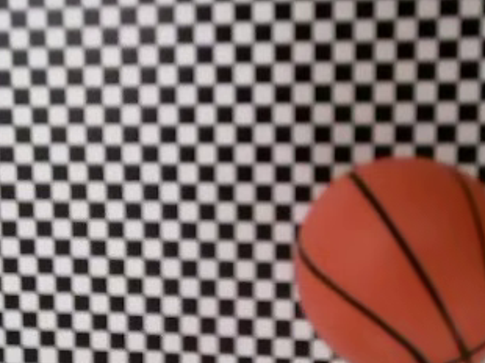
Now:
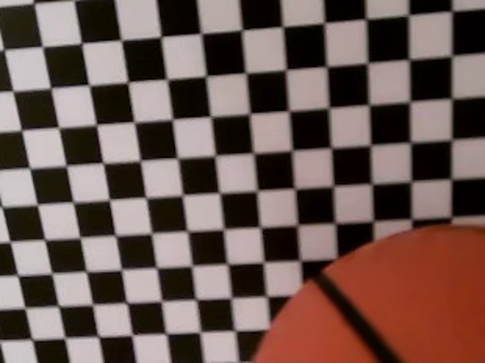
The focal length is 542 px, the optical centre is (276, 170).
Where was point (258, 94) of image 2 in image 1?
[322, 94]
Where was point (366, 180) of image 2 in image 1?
[373, 142]
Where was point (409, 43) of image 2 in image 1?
[396, 74]
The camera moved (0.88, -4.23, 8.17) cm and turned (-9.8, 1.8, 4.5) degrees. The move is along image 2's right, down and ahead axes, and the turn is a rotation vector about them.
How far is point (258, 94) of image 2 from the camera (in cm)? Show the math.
In image 1: (322, 94)
Lens distortion: small
With the camera's turn undone = (322, 94) rotated by (9.8, -1.8, -4.5) degrees = (296, -6)
Shift in y = -6 − 94 = -100 px
Pixels from centre = -6 − 170 = -176 px
Depth = (focal length × move down − pixels from centre × move ahead) / shift = (542 × (-4.23) − (-176) × 8.17) / (-100) = (-2292.66 − (-1437.92)) / (-100) = -854.74 / (-100) = 8.5 cm
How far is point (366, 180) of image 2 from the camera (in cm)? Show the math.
In image 1: (373, 142)
Lens distortion: small
With the camera's turn undone = (373, 142) rotated by (9.8, -1.8, -4.5) degrees = (351, 41)
Shift in y = 41 − 180 = -139 px
Pixels from centre = 41 − 170 = -129 px
Depth = (focal length × move down − pixels from centre × move ahead) / shift = (542 × (-4.23) − (-129) × 8.17) / (-139) = (-2292.66 − (-1053.93)) / (-139) = -1238.73 / (-139) = 8.9 cm
